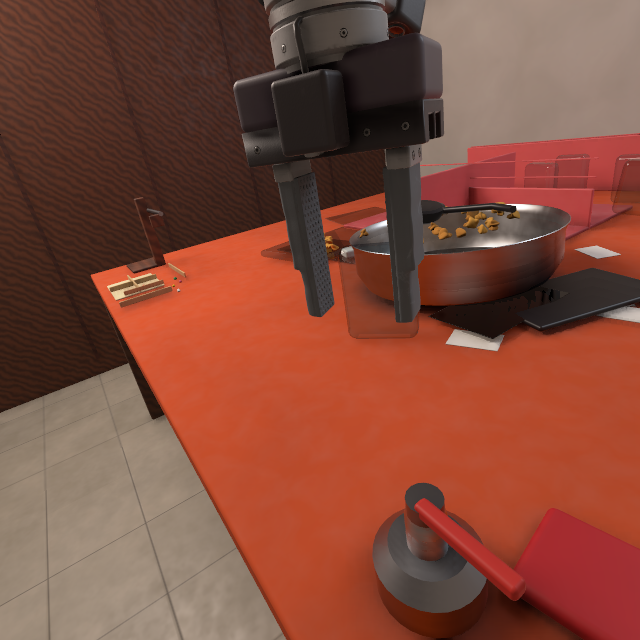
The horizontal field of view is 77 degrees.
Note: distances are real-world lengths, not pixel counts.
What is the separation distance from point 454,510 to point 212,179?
2.474 meters

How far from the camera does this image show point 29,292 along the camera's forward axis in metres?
2.150

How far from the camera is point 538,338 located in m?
0.717

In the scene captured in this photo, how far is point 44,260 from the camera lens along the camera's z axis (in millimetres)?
2148

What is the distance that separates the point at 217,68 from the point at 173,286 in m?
1.688

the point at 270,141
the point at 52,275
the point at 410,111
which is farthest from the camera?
the point at 52,275

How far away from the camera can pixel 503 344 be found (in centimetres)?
71.7

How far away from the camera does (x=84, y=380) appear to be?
7.921ft

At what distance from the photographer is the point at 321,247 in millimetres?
287

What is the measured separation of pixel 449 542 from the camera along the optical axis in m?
0.299

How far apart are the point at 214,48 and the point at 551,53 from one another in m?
1.796

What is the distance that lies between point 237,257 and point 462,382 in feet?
3.748

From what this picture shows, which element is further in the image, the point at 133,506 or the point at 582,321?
the point at 133,506

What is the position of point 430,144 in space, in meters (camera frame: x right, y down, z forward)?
(0.763, -1.212, 2.793)

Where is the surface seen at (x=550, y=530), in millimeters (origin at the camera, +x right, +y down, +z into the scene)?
(216, 197, 379)

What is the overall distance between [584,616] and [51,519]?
1.725 m

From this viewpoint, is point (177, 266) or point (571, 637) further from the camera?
point (177, 266)

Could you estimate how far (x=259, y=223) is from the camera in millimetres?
2760

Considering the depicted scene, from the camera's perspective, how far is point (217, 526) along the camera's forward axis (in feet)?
4.361

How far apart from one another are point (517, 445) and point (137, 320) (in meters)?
0.984

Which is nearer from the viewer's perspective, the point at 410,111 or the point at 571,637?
the point at 410,111

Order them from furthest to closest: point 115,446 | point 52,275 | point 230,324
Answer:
1. point 52,275
2. point 115,446
3. point 230,324

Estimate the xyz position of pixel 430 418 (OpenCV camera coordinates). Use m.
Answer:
(0.157, 0.140, 0.574)
